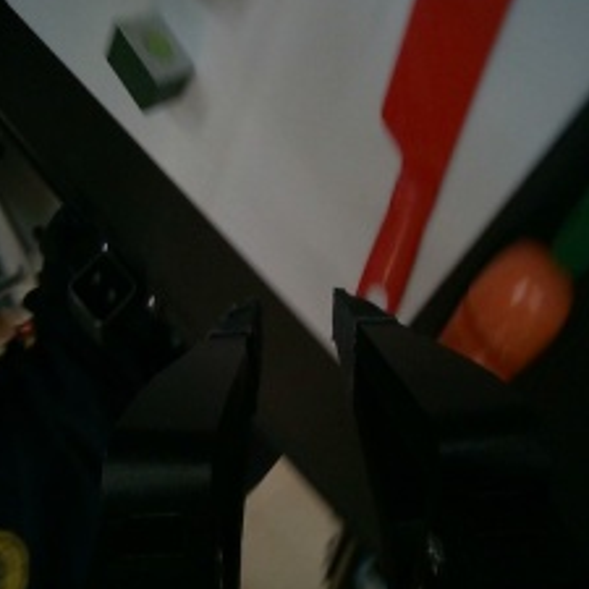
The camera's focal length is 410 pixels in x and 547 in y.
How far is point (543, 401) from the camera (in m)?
0.223
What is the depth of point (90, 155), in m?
0.347
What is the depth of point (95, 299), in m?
0.350
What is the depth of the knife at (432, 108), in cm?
19.0
